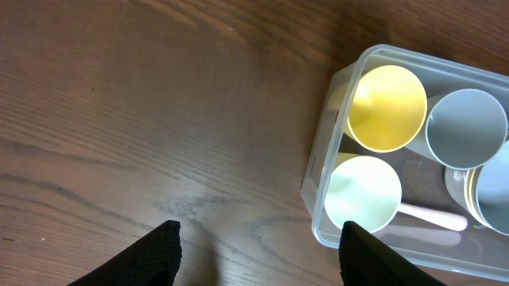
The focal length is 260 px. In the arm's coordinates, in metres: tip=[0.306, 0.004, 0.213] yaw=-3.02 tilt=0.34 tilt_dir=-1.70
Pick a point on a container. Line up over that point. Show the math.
Container: at (474, 255)
Where the gripper would land: (239, 148)
Error right in the image ≈ 0.282 m
Error up in the image ≈ -0.124 m
Image right, in the arm's axes = (cos(yaw), sin(yaw)) = (cos(-3.02), sin(-3.02)) = (-0.993, -0.121)
Image up, in the arm's axes = (-sin(yaw), cos(yaw)) = (0.121, -0.993)
Move = error right · image right + error up · image up = 0.282 · (-0.993, -0.121) + (-0.124) · (0.121, -0.993) = (-0.295, 0.089) m
Goal = tip + move = (0.306, 0.004) + (-0.295, 0.089) = (0.011, 0.093) m
Length of the move = √((-0.295)² + 0.089²) = 0.308 m
Lined up before the move (within 0.02 m)? 0.308 ≥ 0.02, so no
